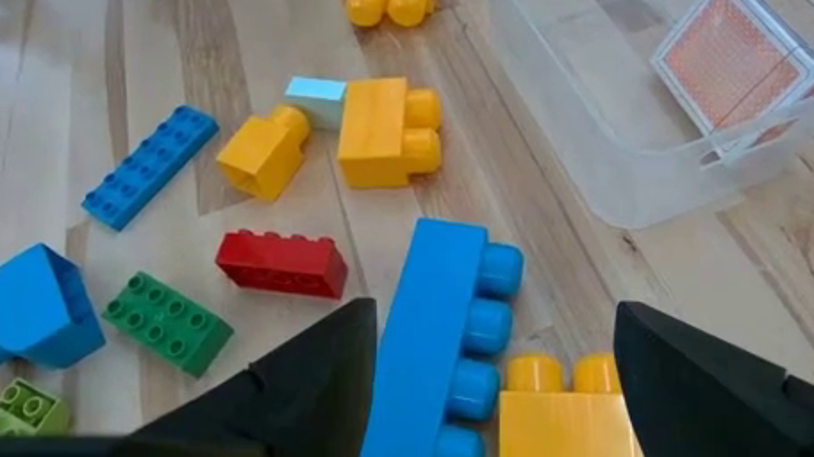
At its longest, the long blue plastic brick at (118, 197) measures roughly 10 centimeters.
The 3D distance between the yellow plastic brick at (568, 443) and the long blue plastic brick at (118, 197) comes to 31 centimeters.
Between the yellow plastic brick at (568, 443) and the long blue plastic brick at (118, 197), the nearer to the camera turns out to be the yellow plastic brick.
